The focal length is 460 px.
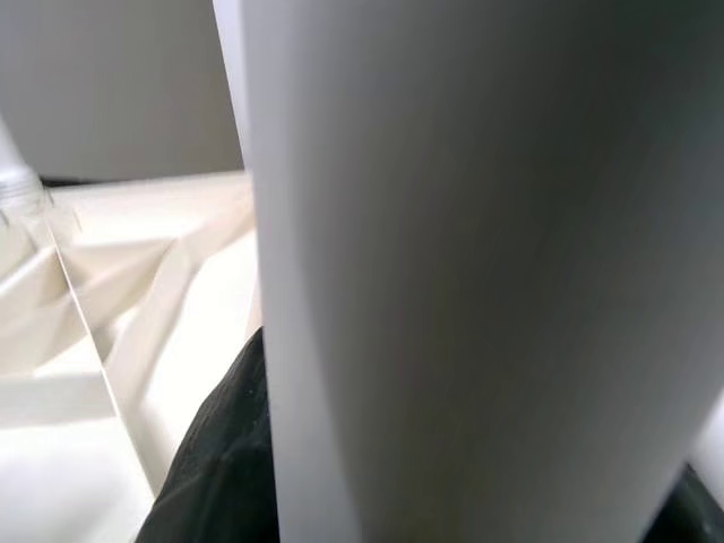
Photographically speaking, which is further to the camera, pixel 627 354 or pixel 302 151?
pixel 302 151

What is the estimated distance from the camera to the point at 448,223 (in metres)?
0.052

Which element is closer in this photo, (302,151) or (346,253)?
(346,253)

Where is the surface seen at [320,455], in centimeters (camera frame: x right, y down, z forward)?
(-0.6, 2.7, 6.5)

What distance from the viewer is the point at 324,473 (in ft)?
0.214

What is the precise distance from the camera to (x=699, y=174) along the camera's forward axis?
0.051 meters

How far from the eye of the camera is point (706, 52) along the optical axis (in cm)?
4.8

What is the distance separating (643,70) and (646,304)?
27 millimetres

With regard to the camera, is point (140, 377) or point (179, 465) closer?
point (179, 465)

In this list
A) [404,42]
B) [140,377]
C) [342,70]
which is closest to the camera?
[404,42]

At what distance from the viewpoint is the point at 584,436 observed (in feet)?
0.202

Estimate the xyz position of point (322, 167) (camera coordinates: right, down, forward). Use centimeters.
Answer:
(-0.7, -1.7, 8.1)

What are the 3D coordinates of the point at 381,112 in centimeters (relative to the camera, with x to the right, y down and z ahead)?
(0.2, -1.6, 4.8)

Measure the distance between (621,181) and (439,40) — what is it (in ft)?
0.084

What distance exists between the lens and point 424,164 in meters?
0.050

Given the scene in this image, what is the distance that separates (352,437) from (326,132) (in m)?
0.051

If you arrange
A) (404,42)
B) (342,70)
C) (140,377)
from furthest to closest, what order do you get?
1. (140,377)
2. (342,70)
3. (404,42)

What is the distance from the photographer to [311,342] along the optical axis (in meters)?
0.063

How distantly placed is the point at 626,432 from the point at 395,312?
0.037 meters

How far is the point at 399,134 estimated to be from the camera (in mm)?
48

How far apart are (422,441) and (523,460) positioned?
0.047ft

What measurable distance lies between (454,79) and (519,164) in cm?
1.2

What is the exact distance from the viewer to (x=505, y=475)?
2.49 inches
